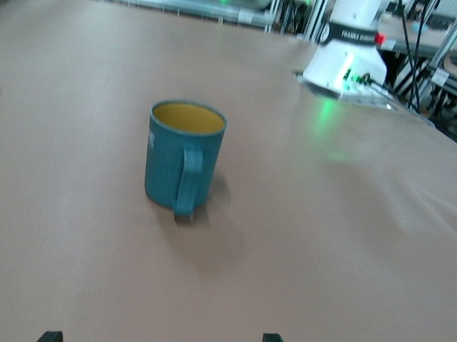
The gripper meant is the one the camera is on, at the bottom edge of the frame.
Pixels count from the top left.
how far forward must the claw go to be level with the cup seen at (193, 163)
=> 16.3 cm
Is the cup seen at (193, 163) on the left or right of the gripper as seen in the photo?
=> Right
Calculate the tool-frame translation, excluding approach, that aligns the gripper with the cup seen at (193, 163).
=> Right 1.8 cm, up 9.5 cm
